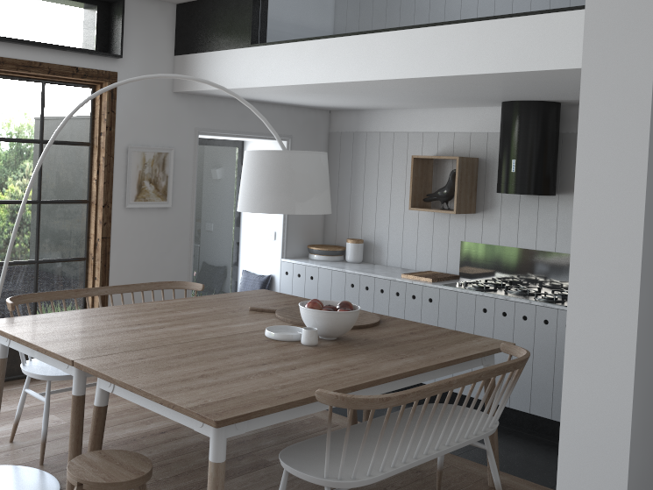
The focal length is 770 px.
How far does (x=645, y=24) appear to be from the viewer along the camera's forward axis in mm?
1938

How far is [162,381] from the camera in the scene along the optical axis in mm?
3035

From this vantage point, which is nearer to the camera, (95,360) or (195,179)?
(95,360)

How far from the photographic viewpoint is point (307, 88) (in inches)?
211

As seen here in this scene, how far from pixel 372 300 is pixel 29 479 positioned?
3315 mm

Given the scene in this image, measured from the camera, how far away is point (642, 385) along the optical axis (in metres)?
2.06

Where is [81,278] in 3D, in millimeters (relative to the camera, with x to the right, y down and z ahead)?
(-1843, 255, 5713)

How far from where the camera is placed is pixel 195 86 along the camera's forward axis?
579 centimetres

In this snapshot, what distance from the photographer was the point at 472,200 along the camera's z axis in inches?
252

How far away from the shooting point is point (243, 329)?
13.4 ft

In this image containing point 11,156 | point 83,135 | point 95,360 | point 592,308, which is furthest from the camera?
point 83,135

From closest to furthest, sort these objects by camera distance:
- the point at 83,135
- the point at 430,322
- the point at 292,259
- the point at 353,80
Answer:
the point at 353,80, the point at 83,135, the point at 430,322, the point at 292,259

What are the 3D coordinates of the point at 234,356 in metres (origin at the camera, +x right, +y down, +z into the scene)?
(-0.41, 0.50, 3.50)

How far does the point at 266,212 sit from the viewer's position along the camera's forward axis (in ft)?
11.4

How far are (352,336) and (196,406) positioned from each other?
1441 millimetres

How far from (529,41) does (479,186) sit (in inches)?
96.9

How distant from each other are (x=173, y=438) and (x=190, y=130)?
2628 mm

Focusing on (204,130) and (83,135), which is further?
(204,130)

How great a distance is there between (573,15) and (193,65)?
9.69ft

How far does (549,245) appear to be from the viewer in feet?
19.9

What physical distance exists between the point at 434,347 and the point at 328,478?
116 centimetres

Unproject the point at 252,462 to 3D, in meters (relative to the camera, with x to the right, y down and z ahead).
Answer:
(-0.40, 1.17, 4.28)
